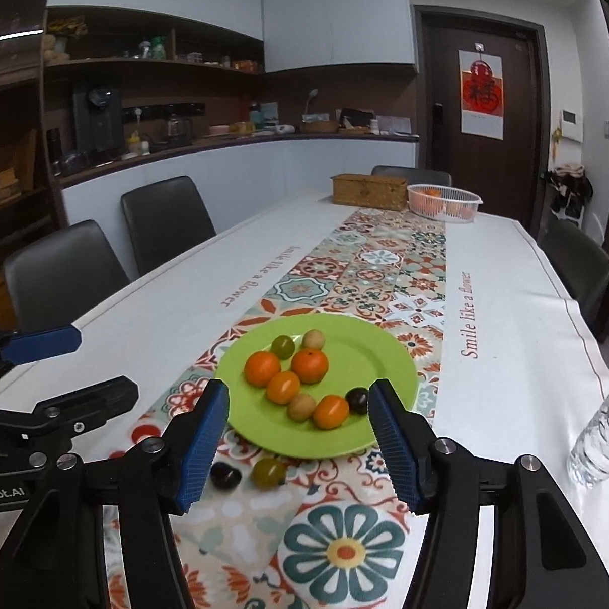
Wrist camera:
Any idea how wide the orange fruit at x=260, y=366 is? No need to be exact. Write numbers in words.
Forty millimetres
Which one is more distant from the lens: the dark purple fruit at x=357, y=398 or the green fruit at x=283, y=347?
The green fruit
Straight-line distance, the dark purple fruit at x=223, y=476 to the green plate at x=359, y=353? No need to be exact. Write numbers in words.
Two hundred seventeen millimetres
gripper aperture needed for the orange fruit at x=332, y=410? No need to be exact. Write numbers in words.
Thirty-six millimetres
